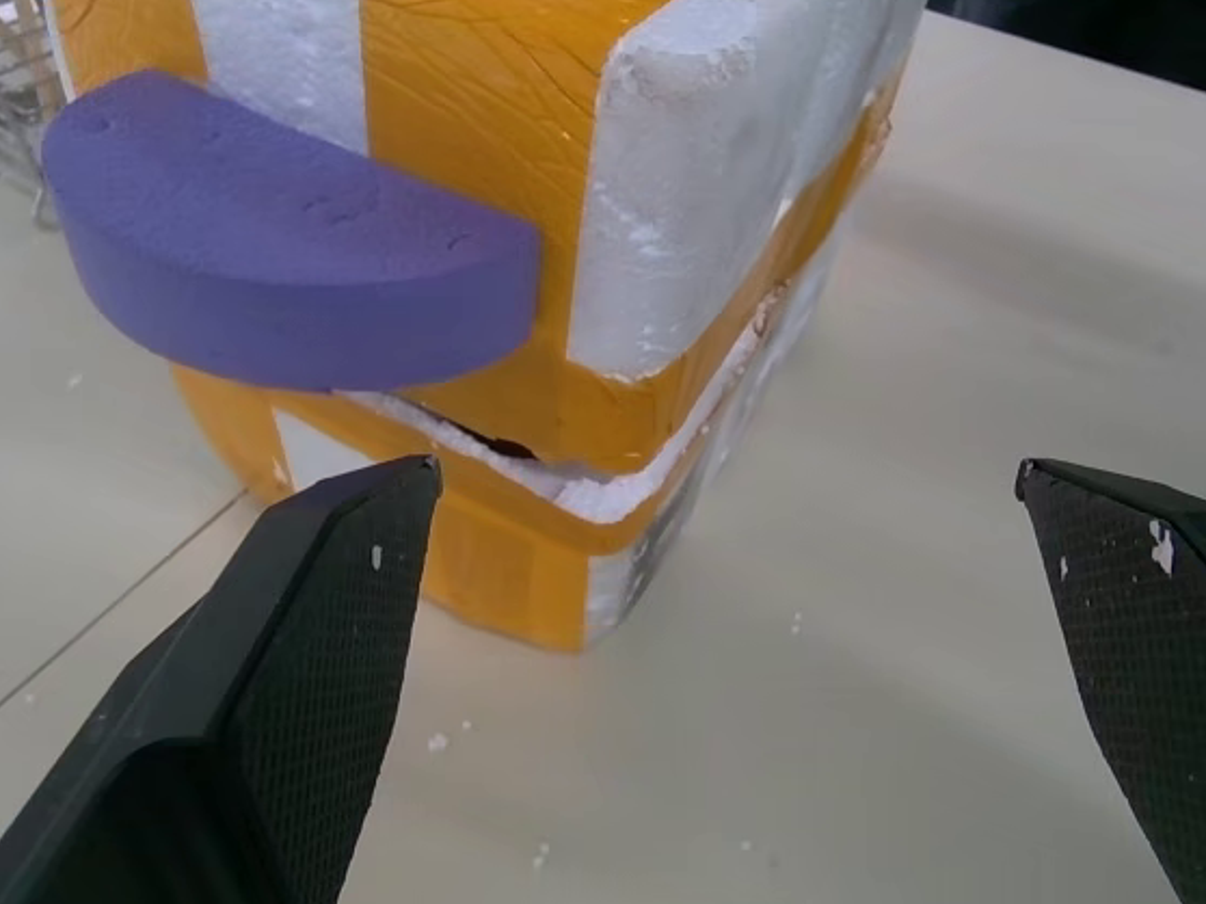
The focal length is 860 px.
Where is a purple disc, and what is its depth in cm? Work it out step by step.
Pixel: (264, 243)
Endpoints: (43, 165), (503, 354)
Apparent span = √((503 − 43)² + (354 − 165)²) = 497 px
True span ≈ 7.7 cm
Depth = focal length × true span ÷ apparent span = 860 × 7.7 ÷ 497 = 13.3 cm
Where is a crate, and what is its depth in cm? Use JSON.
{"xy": [504, 567], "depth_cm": 24.9}
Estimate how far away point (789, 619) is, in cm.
30.3
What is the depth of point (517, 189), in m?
0.142
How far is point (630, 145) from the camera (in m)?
0.133
